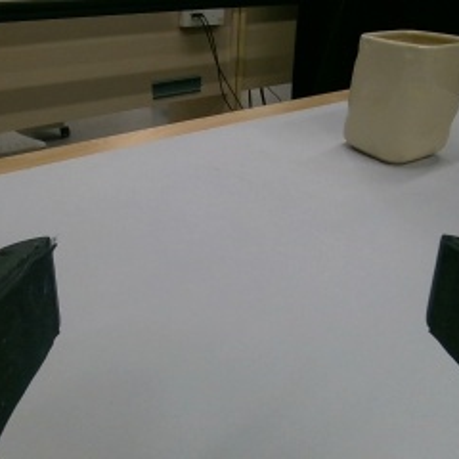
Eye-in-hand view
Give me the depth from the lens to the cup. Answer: About 35 cm from the camera.
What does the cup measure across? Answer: Best guess: 10 cm.
